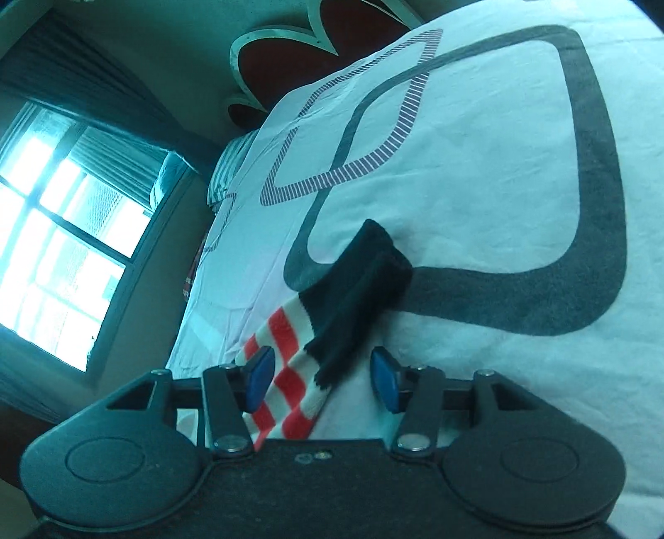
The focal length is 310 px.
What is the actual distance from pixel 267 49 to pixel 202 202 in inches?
41.78

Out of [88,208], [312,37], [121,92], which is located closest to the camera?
[312,37]

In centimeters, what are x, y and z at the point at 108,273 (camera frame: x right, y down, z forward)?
(-143.2, -6.0, 165.0)

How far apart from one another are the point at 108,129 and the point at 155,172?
4.088ft

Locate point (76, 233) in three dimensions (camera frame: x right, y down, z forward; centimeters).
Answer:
(-156.5, -30.8, 144.0)

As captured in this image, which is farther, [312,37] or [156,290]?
[156,290]

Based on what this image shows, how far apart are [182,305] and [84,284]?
2.370 feet

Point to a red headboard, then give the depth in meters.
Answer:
[291, 46], 1.081 meters

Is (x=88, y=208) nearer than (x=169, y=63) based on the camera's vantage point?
No

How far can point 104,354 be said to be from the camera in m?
1.525

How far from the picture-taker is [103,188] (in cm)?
222.0

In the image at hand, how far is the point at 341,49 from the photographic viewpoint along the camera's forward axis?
3.370 ft

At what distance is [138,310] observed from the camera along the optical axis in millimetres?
1655

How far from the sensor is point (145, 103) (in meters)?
1.472

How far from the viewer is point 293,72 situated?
124.2 centimetres

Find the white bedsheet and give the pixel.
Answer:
(477, 174)

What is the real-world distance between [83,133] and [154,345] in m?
1.537

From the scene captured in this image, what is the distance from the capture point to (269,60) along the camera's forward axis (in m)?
1.198

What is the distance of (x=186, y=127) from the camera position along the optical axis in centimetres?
166.8
